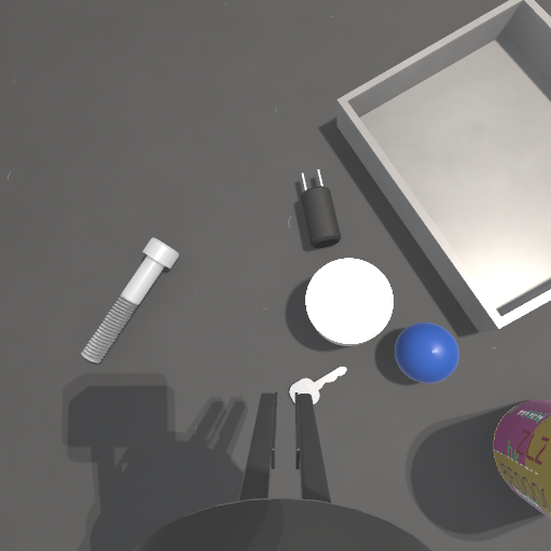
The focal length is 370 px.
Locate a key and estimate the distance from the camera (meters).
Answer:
(315, 386), 0.263 meters

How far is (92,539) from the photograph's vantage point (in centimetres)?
26.7

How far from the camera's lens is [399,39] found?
0.320m

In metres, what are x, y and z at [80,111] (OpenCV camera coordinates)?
(-0.184, -0.154, 0.356)

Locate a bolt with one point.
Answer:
(131, 298)

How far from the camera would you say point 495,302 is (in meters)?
0.257

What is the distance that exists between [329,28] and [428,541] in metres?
0.409

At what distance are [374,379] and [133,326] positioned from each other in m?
0.192

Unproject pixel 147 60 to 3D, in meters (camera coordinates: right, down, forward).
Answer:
(-0.121, -0.203, 0.357)

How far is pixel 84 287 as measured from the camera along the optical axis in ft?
1.029

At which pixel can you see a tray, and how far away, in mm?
[485, 157], 281 mm

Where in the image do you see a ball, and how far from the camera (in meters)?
(426,353), 0.223 meters

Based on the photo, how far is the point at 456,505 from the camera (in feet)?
0.773

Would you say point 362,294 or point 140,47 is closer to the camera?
point 362,294

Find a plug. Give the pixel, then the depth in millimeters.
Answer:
(320, 216), 272 millimeters

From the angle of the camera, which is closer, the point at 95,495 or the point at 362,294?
the point at 362,294

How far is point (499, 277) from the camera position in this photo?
26.0cm

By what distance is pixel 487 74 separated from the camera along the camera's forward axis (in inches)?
11.67

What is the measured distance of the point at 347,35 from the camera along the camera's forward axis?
0.329 metres

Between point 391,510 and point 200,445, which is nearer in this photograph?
point 391,510

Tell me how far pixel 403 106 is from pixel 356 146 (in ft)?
0.181

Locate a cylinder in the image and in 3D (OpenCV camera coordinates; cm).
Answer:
[349, 301], at (4.9, 1.7, 24.0)

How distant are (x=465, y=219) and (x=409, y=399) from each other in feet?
0.455
